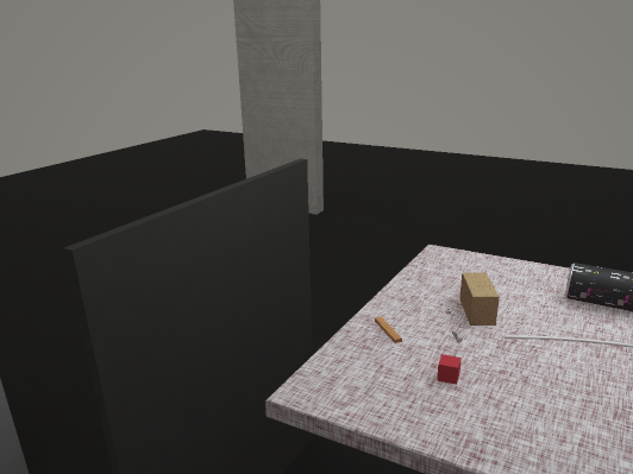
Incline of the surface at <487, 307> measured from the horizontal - 90°
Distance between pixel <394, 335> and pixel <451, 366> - 139 millimetres
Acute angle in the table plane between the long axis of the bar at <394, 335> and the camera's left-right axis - 71°
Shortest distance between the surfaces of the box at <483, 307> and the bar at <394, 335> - 130 millimetres
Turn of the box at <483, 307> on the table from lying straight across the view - 87°
